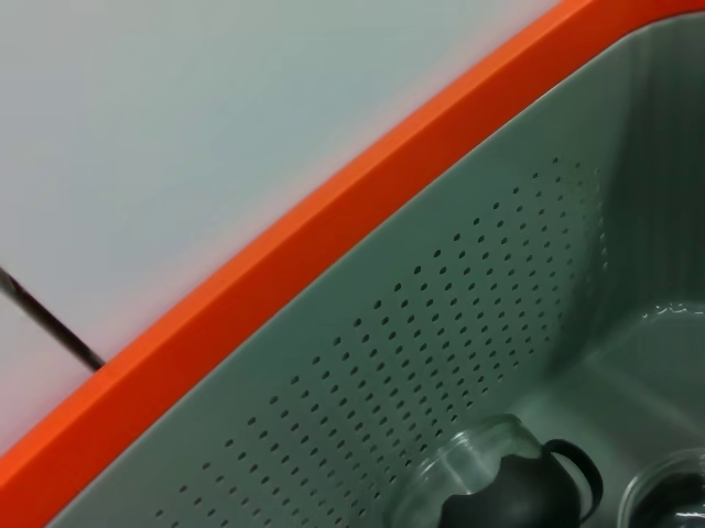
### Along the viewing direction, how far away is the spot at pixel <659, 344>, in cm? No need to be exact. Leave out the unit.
34

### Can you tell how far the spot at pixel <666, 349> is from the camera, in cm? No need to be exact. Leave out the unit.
34

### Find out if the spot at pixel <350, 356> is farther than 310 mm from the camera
no

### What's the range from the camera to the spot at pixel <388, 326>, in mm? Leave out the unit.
247

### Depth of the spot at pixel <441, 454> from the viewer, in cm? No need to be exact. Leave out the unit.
32

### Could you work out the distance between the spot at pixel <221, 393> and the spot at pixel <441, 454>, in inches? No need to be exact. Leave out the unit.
6

